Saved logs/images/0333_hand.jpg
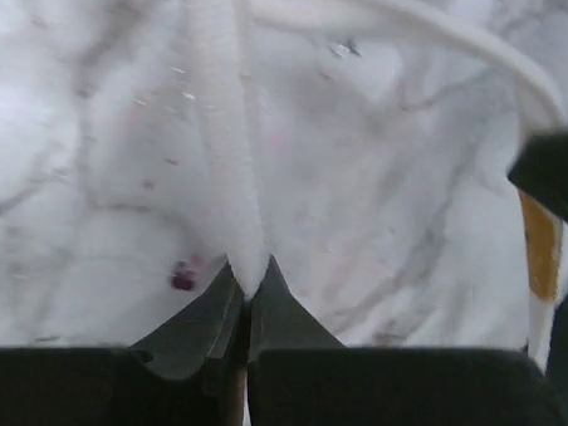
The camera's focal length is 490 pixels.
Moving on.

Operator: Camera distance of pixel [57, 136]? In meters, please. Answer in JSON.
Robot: {"answer_m": 0.125}
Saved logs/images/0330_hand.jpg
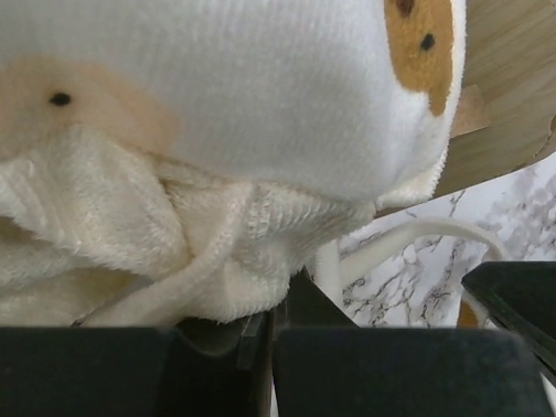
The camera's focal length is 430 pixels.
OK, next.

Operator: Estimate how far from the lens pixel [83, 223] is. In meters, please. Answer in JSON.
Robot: {"answer_m": 0.068}
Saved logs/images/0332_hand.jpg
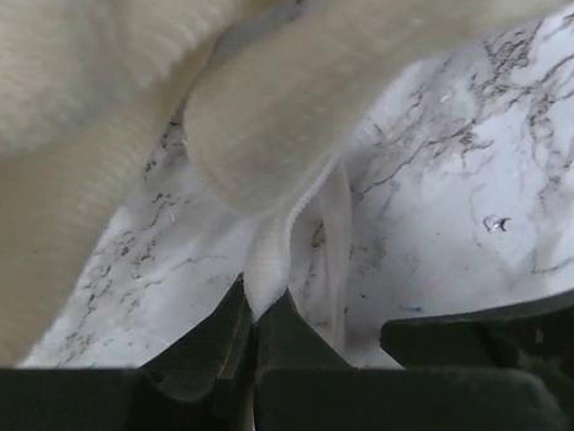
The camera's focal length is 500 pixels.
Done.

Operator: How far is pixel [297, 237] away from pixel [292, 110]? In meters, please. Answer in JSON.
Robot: {"answer_m": 0.075}
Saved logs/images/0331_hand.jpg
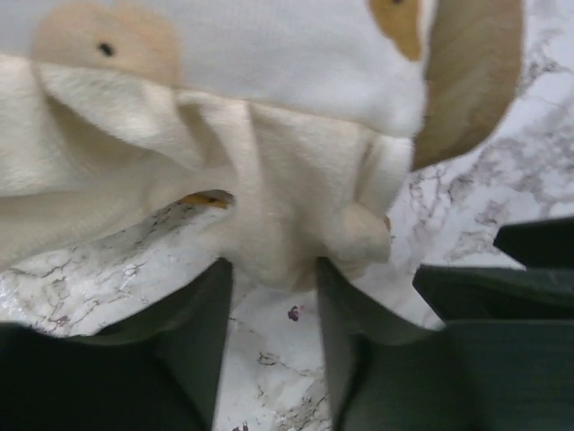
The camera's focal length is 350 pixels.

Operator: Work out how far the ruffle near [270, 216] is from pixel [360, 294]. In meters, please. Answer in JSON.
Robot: {"answer_m": 0.034}
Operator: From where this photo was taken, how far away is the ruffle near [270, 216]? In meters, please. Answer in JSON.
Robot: {"answer_m": 0.101}
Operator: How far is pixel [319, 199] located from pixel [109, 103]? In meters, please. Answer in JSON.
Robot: {"answer_m": 0.059}
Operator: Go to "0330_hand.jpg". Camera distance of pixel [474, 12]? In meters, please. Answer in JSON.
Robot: {"answer_m": 0.107}
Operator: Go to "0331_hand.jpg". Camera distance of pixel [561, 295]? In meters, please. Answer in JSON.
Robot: {"answer_m": 0.095}
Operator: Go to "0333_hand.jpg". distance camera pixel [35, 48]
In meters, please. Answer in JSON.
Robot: {"answer_m": 0.118}
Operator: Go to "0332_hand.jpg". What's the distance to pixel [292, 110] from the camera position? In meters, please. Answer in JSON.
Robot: {"answer_m": 0.114}
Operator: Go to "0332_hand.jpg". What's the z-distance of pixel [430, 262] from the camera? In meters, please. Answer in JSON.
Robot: {"answer_m": 0.197}
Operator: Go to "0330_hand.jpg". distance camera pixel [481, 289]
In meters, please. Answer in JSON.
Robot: {"answer_m": 0.146}
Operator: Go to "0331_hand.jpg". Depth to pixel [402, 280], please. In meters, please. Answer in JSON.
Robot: {"answer_m": 0.252}
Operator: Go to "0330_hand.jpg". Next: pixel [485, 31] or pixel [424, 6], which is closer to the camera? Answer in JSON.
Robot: {"answer": "pixel [424, 6]"}
